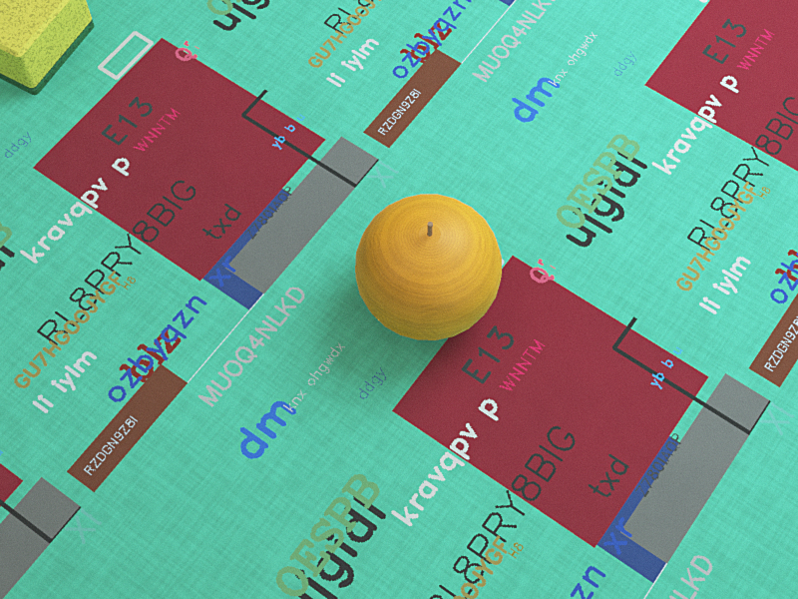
Query: Estimate the real-world distance between point (13, 33) and point (386, 323).
1. 183 millimetres
2. 270 millimetres
Result: 2
Query: what is distance of point (629, 375) to the camera
1. 670 millimetres
2. 391 millimetres
Result: 1
Query: How much distance separates the camera from point (386, 323)?
1. 297 millimetres
2. 136 millimetres
3. 649 millimetres
Result: 3
Query: is point (373, 579) nearer to camera compared to point (13, 33)
1. No
2. Yes
Result: 2
